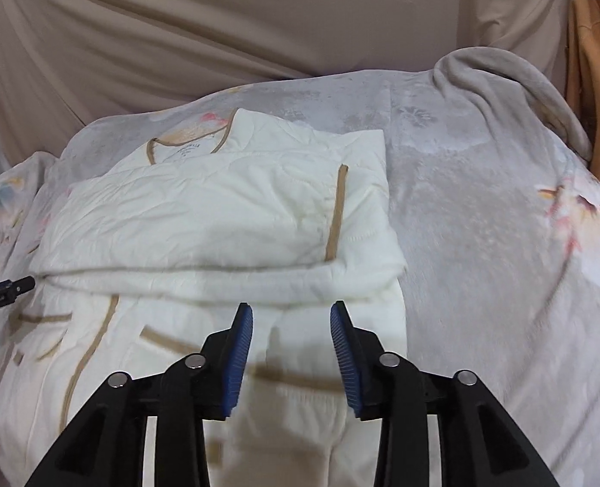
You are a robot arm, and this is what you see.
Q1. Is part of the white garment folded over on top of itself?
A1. Yes, it is.

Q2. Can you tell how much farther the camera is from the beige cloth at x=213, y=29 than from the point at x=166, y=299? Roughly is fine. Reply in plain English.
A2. 19 centimetres more distance.

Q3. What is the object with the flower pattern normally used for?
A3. Covering a bed or sofa, or keeping warm

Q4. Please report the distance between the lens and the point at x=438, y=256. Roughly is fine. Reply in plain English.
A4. That's 21 centimetres.

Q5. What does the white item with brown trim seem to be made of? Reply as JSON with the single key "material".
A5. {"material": "fabric"}

